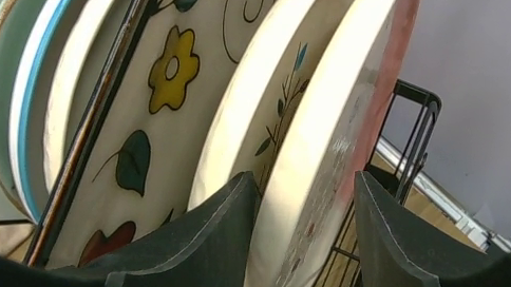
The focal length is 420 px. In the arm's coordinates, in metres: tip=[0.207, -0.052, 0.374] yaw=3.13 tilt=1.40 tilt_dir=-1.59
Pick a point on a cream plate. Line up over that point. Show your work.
Cream plate: pixel (100, 4)
Where the gripper would land: (301, 182)
Gap right in the image ~ -0.072 m
Gap up in the image ~ 0.055 m
Image right, in the arm's axes = (cos(yaw), sin(yaw)) = (cos(3.13), sin(3.13)) = (-1.000, 0.012)
Image up, in the arm's axes = (-sin(yaw), cos(yaw)) = (-0.012, -1.000)
Move = gap right * image right + gap up * image up = -0.072 * (-1.000, 0.012) + 0.055 * (-0.012, -1.000) = (0.071, -0.056) m
New position = tip + move = (0.207, -0.052) + (0.071, -0.056) = (0.278, -0.108) m
Distance to move = sqrt(0.071**2 + (-0.056)**2) = 0.090 m
Lined up to begin with (within 0.02 m)? 0.090 >= 0.02, so no
